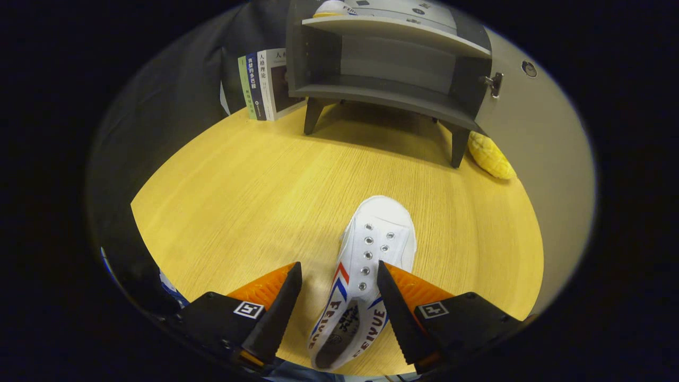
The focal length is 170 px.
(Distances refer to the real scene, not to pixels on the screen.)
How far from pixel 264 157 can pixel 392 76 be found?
418 millimetres

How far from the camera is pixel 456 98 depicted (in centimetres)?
29.3

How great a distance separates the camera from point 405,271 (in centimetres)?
12.3

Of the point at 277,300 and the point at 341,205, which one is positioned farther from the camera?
the point at 341,205

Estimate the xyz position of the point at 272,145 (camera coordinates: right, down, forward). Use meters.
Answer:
(-0.155, -0.130, 0.336)

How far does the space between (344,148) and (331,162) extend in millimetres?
52

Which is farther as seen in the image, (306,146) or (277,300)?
(306,146)

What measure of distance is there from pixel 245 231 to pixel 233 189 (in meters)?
0.100

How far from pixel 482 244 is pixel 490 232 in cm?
3.9

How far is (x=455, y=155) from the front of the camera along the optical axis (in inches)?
11.58

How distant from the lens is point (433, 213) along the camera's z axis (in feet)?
0.788

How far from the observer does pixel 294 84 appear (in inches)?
9.42

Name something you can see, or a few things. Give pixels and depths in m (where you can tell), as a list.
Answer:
- white shoe (366, 281): 0.135 m
- wooden table (238, 211): 0.232 m
- shoe cabinet (388, 63)

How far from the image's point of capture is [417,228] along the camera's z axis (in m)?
0.224

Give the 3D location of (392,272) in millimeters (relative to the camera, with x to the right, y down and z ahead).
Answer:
(38, 68, 122)

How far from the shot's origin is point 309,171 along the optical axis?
0.287 meters

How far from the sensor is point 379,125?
1.294 feet

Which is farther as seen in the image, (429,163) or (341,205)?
(429,163)
